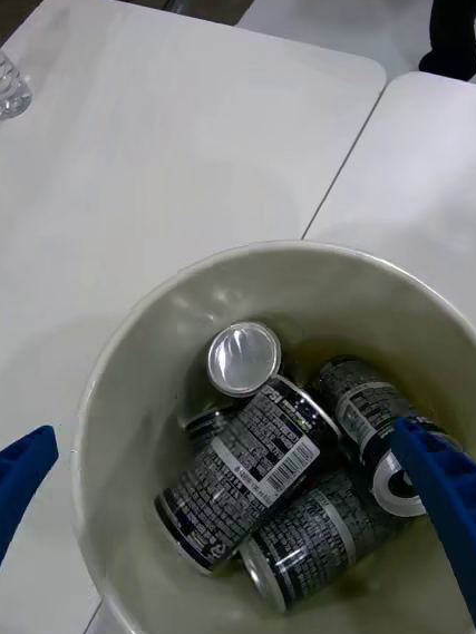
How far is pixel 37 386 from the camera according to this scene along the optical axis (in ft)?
1.55

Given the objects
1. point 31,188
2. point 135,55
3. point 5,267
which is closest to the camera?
point 5,267

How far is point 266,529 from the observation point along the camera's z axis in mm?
236

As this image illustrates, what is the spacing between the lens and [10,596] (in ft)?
1.30

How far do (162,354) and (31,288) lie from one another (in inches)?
12.86

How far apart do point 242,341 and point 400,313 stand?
0.330ft

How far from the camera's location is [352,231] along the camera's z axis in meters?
0.49

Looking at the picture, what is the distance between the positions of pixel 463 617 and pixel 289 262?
176mm

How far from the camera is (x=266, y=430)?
24.1 cm

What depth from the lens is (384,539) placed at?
0.24 m

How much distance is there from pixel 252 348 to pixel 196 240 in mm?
261

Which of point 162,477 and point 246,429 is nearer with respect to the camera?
point 246,429

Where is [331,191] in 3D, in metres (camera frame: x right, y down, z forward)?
(0.110, -0.149, 0.516)

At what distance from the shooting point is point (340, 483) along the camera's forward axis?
9.81 inches

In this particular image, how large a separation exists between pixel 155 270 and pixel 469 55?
178.9 centimetres

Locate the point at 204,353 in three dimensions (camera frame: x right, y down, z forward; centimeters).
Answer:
(-2.3, 2.5, 30.1)

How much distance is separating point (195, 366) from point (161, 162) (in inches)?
14.28

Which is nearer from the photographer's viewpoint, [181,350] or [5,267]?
[181,350]

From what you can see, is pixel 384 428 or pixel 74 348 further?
pixel 74 348

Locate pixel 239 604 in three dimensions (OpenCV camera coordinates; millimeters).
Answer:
(1, 147, 223)

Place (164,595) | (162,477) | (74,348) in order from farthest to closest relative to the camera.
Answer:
(74,348)
(162,477)
(164,595)

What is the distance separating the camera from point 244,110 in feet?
1.91

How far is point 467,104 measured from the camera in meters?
0.54
